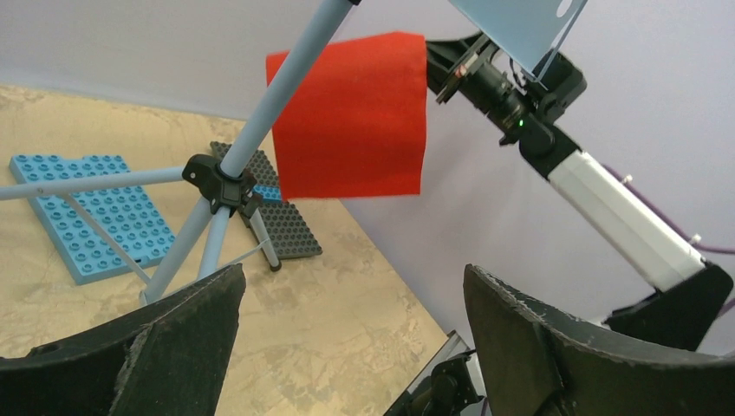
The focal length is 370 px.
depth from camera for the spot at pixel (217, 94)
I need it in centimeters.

83.5 cm

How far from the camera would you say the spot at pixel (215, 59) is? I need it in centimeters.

76.7 cm

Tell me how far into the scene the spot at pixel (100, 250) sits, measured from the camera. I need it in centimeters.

44.1 cm

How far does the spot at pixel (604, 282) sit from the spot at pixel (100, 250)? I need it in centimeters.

80.8 cm

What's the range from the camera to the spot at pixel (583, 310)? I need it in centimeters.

71.8 cm

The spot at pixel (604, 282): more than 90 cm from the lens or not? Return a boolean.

False

